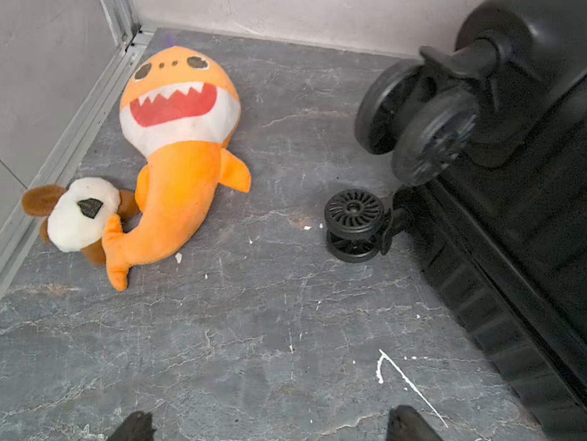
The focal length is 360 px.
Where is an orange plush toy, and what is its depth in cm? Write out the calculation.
Pixel: (178, 102)
Edges: (170, 255), (197, 52)
Size in the image = √((197 − 170)² + (255 − 52)²) = 205 px
Actual size ≈ 18.5 cm
Distance = focal length × actual size / size in the image = 360 × 18.5 / 205 = 32.5 cm
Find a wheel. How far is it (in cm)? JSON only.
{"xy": [391, 89], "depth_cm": 18.3}
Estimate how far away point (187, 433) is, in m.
0.28
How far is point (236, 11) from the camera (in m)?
0.51
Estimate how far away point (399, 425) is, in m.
0.09
